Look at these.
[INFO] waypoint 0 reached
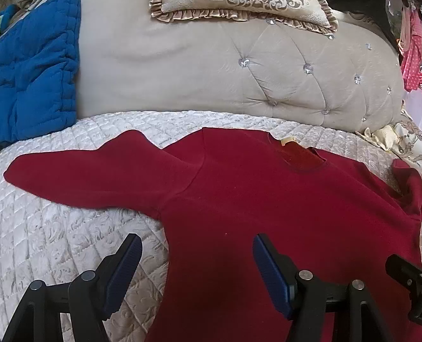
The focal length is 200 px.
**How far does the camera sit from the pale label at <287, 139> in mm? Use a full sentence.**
The range from the camera to the pale label at <287, 139> is 331 millimeters.

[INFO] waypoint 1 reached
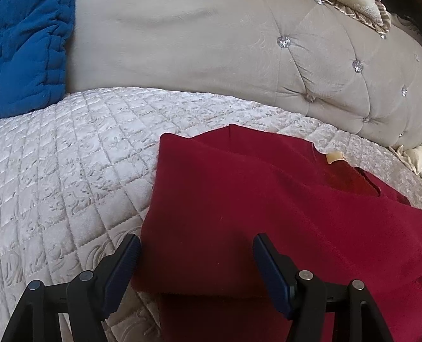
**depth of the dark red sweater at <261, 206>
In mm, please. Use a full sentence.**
The dark red sweater at <261, 206> lies at roughly 145 millimeters from the camera.

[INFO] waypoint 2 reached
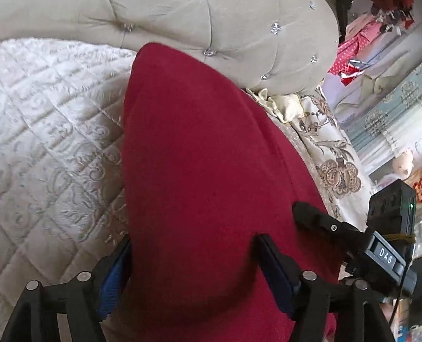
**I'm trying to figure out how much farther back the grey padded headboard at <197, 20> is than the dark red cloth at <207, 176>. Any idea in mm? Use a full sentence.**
Along the optical axis, the grey padded headboard at <197, 20> lies beyond the dark red cloth at <207, 176> by 128 millimeters.

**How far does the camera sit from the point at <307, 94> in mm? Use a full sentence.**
The range from the camera to the point at <307, 94> is 541 millimeters.

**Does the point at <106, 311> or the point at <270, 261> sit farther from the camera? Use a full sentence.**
Of the point at <106, 311> and the point at <270, 261>, the more remote from the camera is the point at <270, 261>.

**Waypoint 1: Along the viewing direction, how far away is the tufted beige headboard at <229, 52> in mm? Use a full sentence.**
The z-distance from the camera to the tufted beige headboard at <229, 52> is 306 millimeters.

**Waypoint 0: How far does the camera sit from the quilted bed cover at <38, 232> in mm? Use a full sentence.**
Relative to the camera, the quilted bed cover at <38, 232> sits at a depth of 169 millimeters.

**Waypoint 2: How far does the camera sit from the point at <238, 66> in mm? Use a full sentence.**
From the lens, the point at <238, 66> is about 363 millimeters away.

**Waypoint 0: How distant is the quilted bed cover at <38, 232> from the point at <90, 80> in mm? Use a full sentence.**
Between the point at <90, 80> and the quilted bed cover at <38, 232>, the distance is 450 millimeters.

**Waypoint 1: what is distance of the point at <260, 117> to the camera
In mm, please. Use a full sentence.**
The estimated depth of the point at <260, 117> from the camera is 301 millimeters.

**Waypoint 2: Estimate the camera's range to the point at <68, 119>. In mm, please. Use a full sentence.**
The range from the camera to the point at <68, 119> is 133 millimeters.

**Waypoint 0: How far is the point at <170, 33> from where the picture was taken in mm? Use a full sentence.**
From the lens, the point at <170, 33> is about 381 millimeters away.

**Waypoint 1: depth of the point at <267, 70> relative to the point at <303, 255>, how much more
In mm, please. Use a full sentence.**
From the viewpoint, the point at <267, 70> is farther than the point at <303, 255> by approximately 192 millimeters.

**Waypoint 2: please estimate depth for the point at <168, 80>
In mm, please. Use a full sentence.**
The point at <168, 80> lies at roughly 134 millimeters from the camera.

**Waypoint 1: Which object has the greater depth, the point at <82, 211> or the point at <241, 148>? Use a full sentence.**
Depth comparison of the point at <82, 211> and the point at <241, 148>: the farther is the point at <241, 148>.

